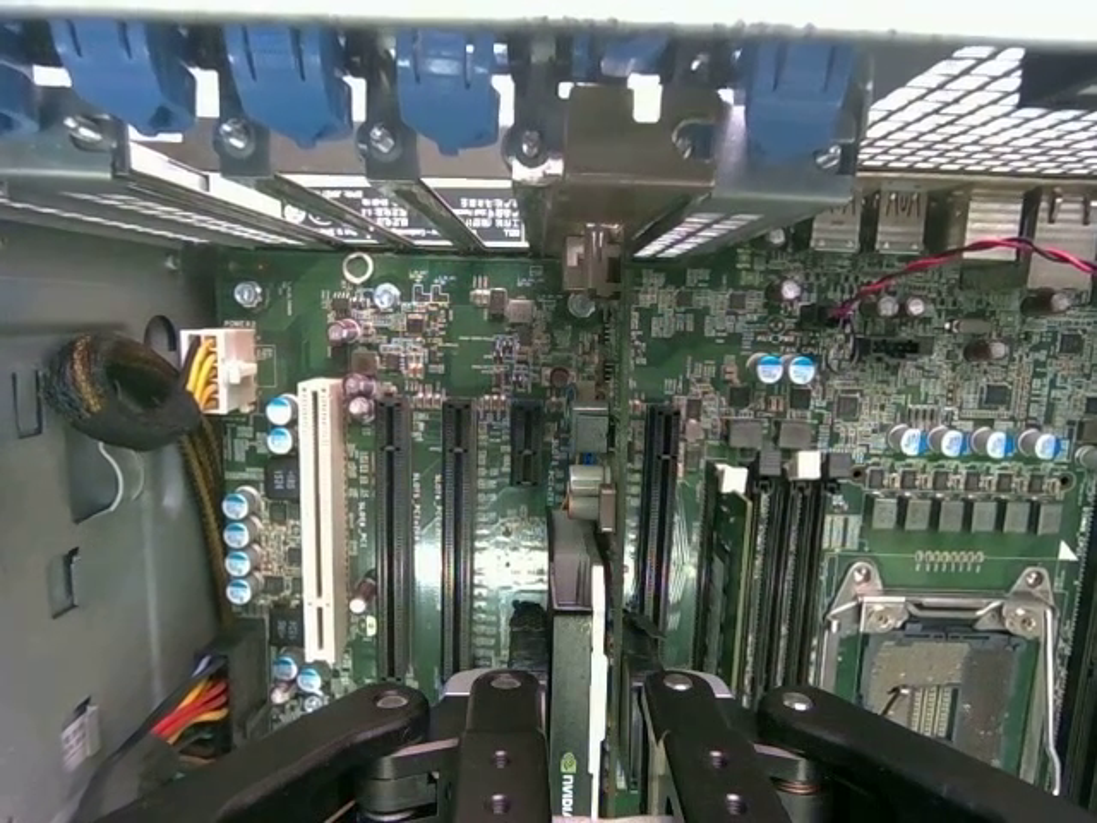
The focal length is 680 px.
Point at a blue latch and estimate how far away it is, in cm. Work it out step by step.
Position in the image: (276, 78)
Edges: (239, 91), (341, 73)
Size in pixels = sqrt((341 - 239)**2 + (91 - 73)**2) = 104 px
Actual size ~ 1.2 cm
Distance from the camera = focal length * actual size / size in pixels = 680 * 1.2 / 104 = 7.8 cm
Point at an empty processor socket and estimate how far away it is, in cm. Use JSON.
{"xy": [933, 659], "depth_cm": 21.7}
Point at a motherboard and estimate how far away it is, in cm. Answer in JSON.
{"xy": [461, 324], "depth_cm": 20.4}
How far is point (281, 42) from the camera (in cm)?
7.6
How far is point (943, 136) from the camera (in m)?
0.128
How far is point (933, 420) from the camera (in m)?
0.207
